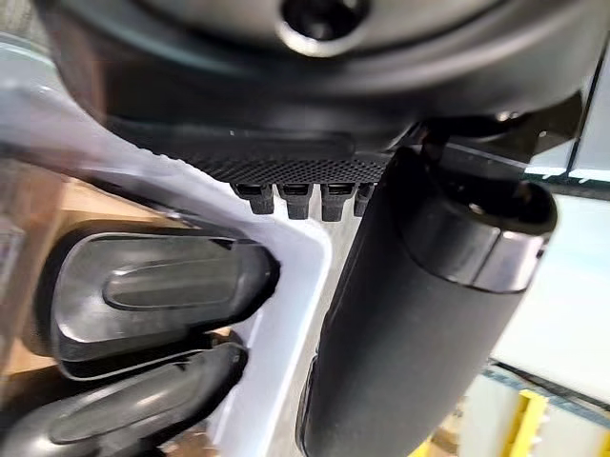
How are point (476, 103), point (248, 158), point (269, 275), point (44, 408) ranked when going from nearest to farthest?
point (476, 103) → point (248, 158) → point (44, 408) → point (269, 275)

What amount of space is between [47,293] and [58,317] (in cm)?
2.3

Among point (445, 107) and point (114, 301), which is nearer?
point (445, 107)

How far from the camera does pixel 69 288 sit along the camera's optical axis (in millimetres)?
249

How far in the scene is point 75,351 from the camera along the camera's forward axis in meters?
0.27

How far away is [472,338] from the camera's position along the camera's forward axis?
61 millimetres

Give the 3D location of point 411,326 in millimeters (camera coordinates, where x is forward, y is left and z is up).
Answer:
(62, -20, -19)

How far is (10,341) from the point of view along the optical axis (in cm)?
25.2

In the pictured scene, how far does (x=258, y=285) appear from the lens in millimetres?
456

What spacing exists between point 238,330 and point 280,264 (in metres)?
0.14

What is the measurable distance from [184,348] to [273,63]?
38.7 centimetres

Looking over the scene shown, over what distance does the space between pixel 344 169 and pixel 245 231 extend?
0.36m

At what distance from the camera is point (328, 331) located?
8.1 centimetres

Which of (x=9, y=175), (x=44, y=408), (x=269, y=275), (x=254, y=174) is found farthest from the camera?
(x=269, y=275)

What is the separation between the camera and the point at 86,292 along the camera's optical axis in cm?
26.1

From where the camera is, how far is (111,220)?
28.3 centimetres

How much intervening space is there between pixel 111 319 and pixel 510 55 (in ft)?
1.17

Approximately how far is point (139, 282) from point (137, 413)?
0.16 m

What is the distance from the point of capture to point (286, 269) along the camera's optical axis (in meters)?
0.49

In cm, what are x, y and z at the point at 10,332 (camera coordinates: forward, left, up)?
(25.3, 27.7, -8.4)

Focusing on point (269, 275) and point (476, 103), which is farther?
point (269, 275)

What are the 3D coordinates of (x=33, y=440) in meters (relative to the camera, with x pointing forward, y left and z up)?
(0.249, 0.255, -0.180)
